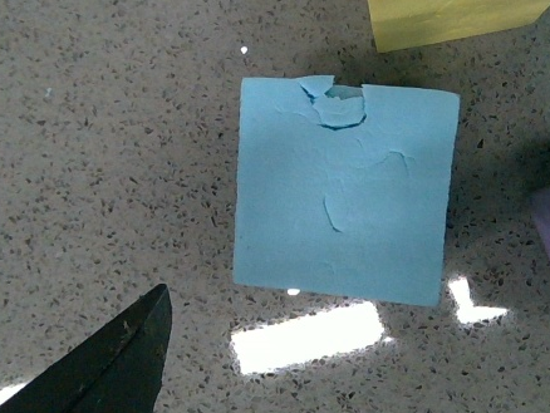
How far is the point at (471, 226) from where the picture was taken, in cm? Around 17.5cm.
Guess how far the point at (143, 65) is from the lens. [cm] Around 20.2cm.
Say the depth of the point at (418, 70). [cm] Around 17.6cm.
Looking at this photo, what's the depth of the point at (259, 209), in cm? Around 13.2cm.
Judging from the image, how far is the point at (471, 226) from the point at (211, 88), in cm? Around 11.1cm.
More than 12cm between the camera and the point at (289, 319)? Yes.
